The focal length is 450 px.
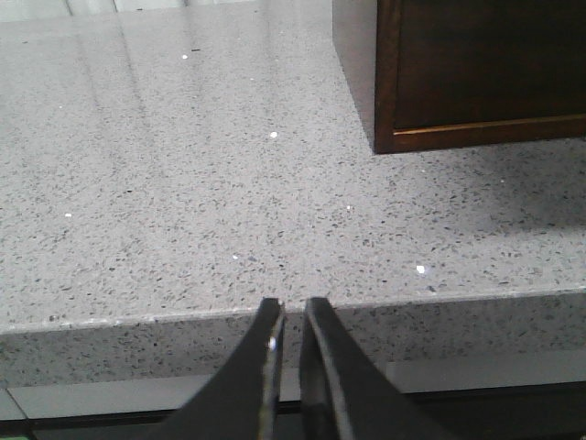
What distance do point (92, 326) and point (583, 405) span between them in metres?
0.216

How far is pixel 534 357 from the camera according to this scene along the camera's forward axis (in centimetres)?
19.7

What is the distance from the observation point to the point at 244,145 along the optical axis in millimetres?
305

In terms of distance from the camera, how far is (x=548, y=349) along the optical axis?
194 millimetres

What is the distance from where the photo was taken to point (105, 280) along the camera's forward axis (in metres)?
0.207

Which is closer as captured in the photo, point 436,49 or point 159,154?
point 436,49

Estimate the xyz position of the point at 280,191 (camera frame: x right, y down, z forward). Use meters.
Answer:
(-0.007, -0.006, 0.256)

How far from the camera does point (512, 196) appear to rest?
233 millimetres

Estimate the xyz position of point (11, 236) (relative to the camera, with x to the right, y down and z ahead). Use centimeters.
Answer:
(-15.0, 1.8, 24.3)

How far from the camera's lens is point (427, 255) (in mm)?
203

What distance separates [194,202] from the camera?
0.254m

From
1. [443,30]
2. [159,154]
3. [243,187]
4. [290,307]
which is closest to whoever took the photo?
[290,307]

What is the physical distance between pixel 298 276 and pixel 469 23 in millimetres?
156

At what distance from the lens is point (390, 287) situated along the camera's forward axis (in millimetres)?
189

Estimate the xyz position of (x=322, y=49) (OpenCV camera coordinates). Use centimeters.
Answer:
(3.0, -15.6, 46.7)

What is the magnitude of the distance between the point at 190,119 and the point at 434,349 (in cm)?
24.3

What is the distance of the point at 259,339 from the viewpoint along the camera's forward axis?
89 millimetres

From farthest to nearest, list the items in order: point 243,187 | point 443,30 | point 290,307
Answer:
point 243,187 > point 443,30 > point 290,307

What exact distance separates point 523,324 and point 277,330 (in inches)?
5.40

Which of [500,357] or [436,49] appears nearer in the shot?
[500,357]

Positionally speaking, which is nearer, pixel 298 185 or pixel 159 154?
pixel 298 185

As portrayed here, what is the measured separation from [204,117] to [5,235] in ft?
0.519

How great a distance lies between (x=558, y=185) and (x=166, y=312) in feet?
0.671
